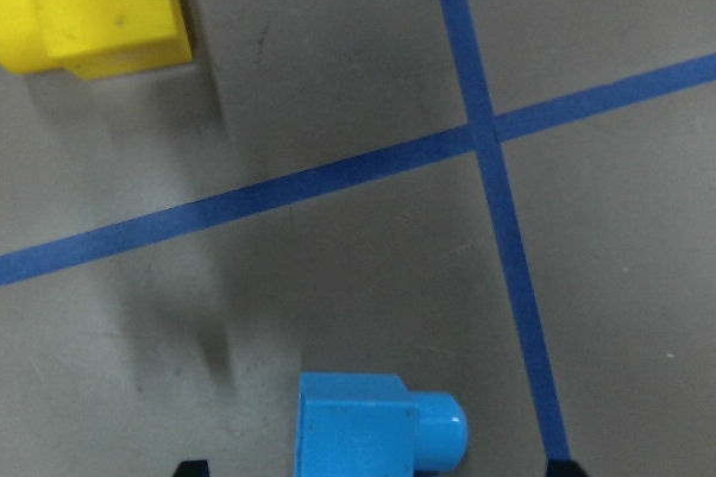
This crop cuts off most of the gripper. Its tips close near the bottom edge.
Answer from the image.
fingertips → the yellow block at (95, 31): 15 centimeters.
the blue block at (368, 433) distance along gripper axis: 2 centimeters.
